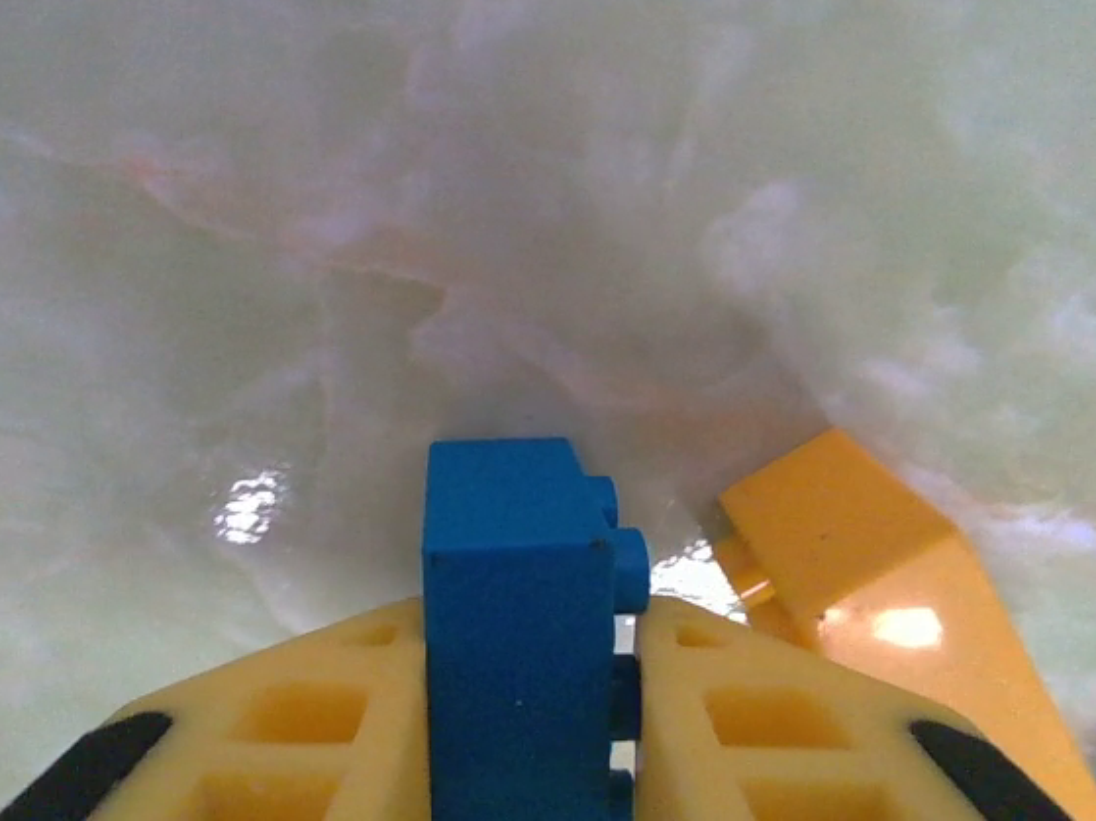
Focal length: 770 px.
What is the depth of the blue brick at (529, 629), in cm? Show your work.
Physical span ≈ 1.9 cm
Edge pixels: (424, 629), (614, 629)
Span in the image = 614 - 424 = 190 px
Distance = focal length · physical span / span in the image = 770 · 1.9 / 190 = 7.7 cm
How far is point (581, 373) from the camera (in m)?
0.105
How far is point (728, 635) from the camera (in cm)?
7.9
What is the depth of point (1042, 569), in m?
0.113
